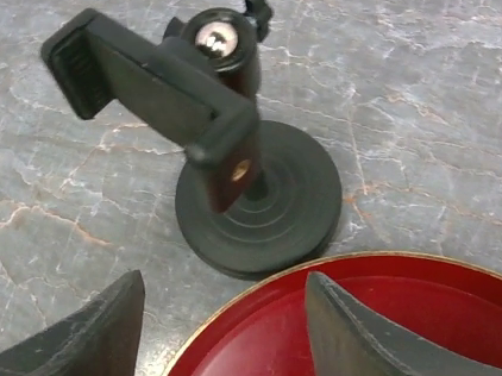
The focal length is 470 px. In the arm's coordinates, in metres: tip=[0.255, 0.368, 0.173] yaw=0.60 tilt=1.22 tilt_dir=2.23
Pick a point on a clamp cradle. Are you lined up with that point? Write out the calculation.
Clamp cradle: pixel (258, 194)
Where the gripper would land, going straight down: (264, 333)
Error right in the image ~ 0.001 m
Error up in the image ~ 0.084 m
Image right, in the arm's axes = (cos(yaw), sin(yaw)) = (cos(0.60), sin(0.60)) = (0.825, 0.565)
Image up, in the arm's axes = (-sin(yaw), cos(yaw)) = (-0.565, 0.825)
Move = error right * image right + error up * image up = 0.001 * (0.825, 0.565) + 0.084 * (-0.565, 0.825) = (-0.047, 0.070) m
New position = tip + move = (0.255, 0.368) + (-0.047, 0.070) = (0.208, 0.438) m
Distance to move = sqrt((-0.047)**2 + 0.070**2) = 0.084 m
Lined up (within 0.02 m)? 0.084 >= 0.02, so no
